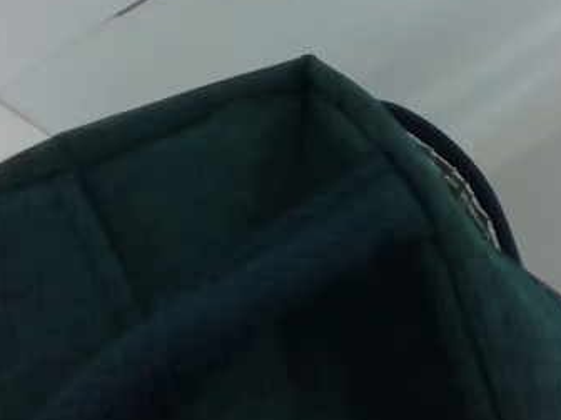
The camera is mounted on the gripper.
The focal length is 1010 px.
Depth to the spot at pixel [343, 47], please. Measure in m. about 0.869 m
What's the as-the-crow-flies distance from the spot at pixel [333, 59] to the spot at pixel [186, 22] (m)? about 0.215 m
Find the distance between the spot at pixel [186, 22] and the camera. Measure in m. about 0.698 m
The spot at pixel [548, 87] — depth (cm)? about 134.3 cm
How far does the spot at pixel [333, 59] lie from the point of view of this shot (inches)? about 34.7 in
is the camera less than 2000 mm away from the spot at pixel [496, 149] yep
